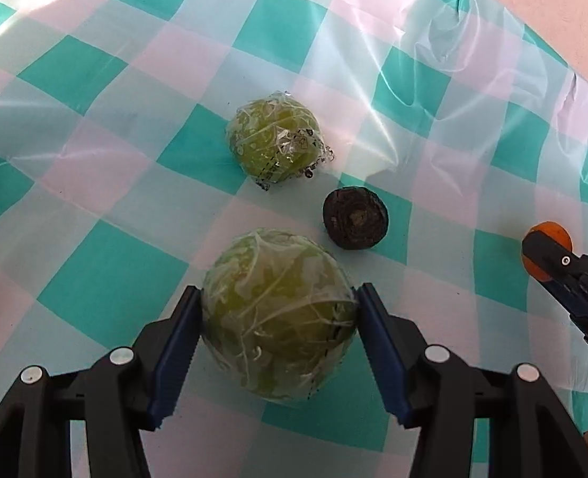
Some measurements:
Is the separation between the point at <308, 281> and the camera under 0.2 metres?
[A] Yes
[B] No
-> A
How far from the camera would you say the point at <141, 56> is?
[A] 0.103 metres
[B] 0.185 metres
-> B
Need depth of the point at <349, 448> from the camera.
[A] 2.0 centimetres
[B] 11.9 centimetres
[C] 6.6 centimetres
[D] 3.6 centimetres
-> B
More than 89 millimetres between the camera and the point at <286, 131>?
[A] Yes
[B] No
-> A
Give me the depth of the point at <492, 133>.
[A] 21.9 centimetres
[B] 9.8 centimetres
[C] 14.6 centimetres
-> A
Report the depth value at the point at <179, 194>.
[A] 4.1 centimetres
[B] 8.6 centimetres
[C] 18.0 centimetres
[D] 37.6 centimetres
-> C
